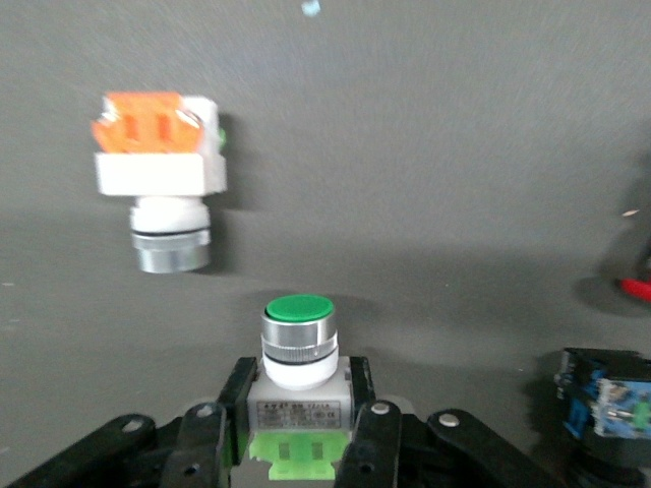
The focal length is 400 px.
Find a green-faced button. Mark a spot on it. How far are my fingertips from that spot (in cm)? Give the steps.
Where the fingertips would meet: at (303, 397), depth ≈ 16.4 cm
Green-faced button: at (295, 309), depth ≈ 14.8 cm
Forward = object depth − fingertip depth = 14.8 − 16.4 = -1.6 cm
Right of the fingertips ≈ -0.2 cm
Down from the fingertips ≈ -3.9 cm
Distance = √(forward² + right² + down²) = √((-1.6)² + (-0.2)² + (-3.9)²) = 4.2 cm
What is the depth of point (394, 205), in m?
0.165
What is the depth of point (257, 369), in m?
0.156
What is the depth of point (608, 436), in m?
0.154
